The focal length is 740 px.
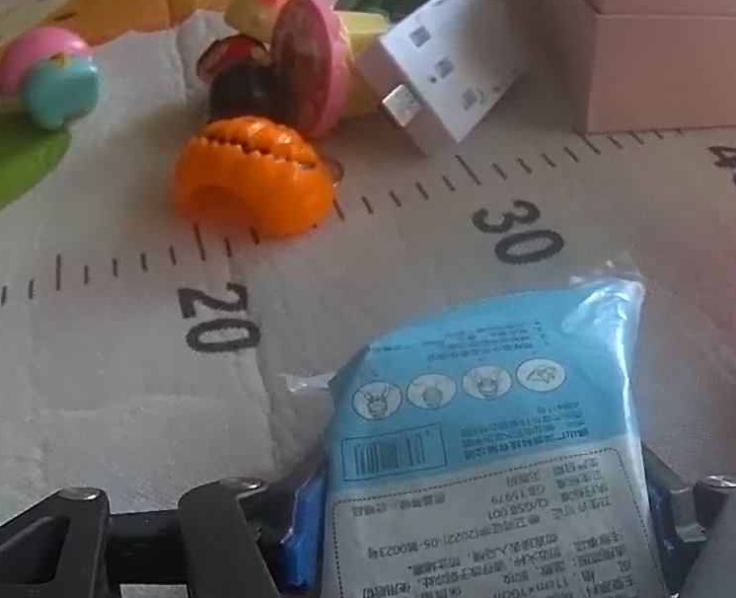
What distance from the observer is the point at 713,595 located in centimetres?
6.9

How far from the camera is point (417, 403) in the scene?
12.7 cm

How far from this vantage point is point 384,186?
258 millimetres

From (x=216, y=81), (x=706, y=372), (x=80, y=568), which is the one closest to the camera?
(x=80, y=568)

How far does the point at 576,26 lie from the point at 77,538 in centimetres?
25.1

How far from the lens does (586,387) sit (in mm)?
123

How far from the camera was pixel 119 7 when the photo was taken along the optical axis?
1.375ft

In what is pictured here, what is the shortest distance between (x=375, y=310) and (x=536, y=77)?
0.490 feet

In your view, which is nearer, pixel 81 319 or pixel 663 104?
pixel 81 319

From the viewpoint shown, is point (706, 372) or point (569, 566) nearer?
point (569, 566)

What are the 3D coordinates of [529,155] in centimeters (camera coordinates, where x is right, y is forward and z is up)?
(5.9, 26.7, 5.4)

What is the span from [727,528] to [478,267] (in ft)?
0.49

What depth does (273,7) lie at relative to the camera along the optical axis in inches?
11.11

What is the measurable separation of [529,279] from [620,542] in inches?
4.95

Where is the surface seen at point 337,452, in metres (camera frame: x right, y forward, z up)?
(-0.005, 0.124, -0.026)

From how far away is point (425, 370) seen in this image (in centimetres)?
13.3

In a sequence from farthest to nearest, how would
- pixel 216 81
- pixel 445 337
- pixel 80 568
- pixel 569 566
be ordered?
pixel 216 81
pixel 445 337
pixel 569 566
pixel 80 568

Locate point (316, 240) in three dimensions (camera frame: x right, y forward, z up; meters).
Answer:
(-0.017, 0.241, 0.019)

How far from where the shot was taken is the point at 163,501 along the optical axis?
170 mm

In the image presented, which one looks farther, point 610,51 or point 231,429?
point 610,51

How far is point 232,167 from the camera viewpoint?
233 mm

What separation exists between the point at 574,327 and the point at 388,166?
145 millimetres
